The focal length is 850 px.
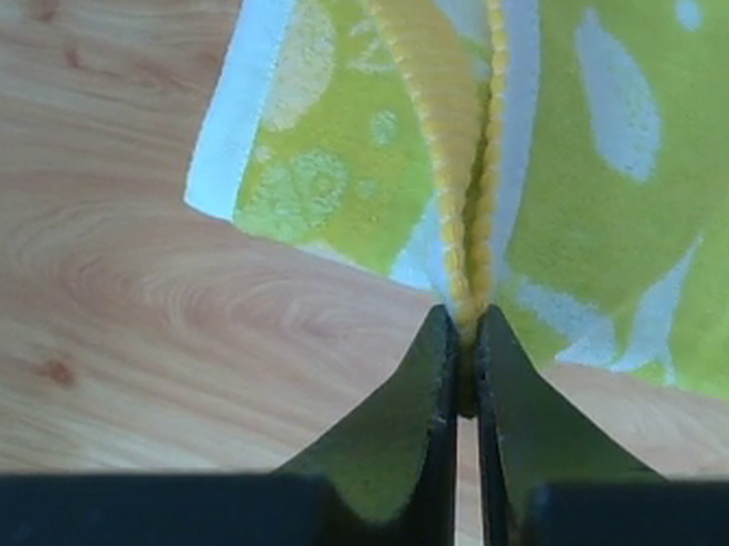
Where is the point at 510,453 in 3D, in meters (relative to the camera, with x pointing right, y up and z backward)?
(0.015, -0.018, -0.086)

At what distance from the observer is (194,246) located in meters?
0.361

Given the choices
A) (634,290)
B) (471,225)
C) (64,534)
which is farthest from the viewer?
(634,290)

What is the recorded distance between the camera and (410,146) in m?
0.311

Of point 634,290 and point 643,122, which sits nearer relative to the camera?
point 643,122

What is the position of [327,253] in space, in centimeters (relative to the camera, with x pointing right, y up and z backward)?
(-1.3, 0.8, -32.7)

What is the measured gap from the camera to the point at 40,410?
1.347 feet

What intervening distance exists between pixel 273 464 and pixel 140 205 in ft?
0.409

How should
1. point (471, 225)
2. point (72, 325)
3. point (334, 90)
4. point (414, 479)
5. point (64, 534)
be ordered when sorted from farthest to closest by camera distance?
point (72, 325), point (334, 90), point (471, 225), point (414, 479), point (64, 534)

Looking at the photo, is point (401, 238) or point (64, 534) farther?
point (401, 238)

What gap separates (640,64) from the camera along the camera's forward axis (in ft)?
0.797

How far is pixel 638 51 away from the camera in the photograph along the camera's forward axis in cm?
24.2

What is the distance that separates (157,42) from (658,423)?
24.6 cm

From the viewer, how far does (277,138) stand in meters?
0.322

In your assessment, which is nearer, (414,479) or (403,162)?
(414,479)

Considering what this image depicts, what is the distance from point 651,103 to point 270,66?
0.141 meters

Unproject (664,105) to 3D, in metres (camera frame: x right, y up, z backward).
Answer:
(0.093, 0.052, -0.250)

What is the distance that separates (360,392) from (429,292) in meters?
0.055

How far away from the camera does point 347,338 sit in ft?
1.154

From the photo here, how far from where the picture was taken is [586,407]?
0.328 metres

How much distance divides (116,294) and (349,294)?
0.346 ft

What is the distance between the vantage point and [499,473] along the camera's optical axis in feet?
0.268

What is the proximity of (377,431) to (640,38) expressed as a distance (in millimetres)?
190
